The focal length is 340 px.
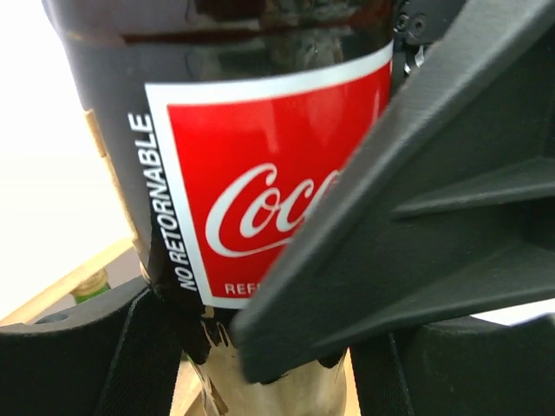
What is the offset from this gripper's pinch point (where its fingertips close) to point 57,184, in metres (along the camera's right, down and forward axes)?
(-0.211, -0.046, 0.179)

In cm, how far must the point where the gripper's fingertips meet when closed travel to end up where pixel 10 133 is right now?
34.2

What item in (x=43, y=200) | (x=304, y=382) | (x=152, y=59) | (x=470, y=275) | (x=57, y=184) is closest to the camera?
(x=152, y=59)

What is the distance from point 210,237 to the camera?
6.5cm

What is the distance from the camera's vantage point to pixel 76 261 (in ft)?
0.71

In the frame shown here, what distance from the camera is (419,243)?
0.06 meters

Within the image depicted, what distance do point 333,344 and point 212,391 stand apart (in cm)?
5.9

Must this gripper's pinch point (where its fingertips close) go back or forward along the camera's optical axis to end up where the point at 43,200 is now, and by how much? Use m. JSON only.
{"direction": "forward", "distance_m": 0.148}

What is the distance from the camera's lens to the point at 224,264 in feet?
0.23

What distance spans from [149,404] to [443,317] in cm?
8.3

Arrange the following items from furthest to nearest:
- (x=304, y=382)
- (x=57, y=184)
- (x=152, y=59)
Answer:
(x=57, y=184)
(x=304, y=382)
(x=152, y=59)

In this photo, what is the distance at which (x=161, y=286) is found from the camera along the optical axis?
8.1 cm

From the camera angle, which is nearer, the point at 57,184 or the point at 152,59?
the point at 152,59

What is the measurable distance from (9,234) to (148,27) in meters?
0.28

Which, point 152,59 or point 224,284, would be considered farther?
point 224,284

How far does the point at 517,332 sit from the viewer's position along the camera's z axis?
4.1cm

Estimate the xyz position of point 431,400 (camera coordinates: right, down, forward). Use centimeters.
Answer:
(2.9, 3.6, 6.4)

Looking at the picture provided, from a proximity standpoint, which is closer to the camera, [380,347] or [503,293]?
[503,293]

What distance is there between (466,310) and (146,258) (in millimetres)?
68

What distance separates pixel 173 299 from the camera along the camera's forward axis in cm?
8.2

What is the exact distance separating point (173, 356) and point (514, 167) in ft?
0.37

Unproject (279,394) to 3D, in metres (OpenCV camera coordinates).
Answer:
(0.000, 0.052, 0.096)

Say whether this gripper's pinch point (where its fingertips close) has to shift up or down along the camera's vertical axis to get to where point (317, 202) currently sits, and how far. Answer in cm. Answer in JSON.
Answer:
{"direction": "up", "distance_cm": 2.1}

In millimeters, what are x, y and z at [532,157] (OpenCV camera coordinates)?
(48, -10, 63)

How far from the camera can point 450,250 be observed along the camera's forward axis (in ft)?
0.21

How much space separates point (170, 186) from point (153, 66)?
0.02 meters

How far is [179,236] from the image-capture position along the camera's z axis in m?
0.07
